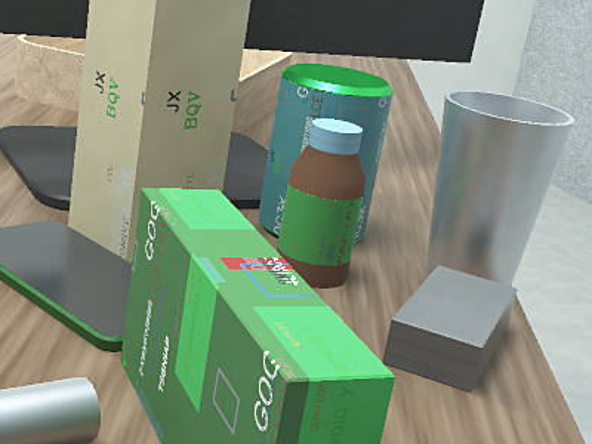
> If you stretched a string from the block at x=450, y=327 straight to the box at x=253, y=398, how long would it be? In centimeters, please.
21.3
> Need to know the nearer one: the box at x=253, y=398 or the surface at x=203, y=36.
box at x=253, y=398
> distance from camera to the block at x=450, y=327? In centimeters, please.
52.7
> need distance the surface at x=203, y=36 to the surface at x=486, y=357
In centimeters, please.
23.5
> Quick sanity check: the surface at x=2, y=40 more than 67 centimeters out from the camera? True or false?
True.
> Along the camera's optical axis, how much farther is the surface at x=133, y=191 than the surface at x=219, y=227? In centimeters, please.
15.8
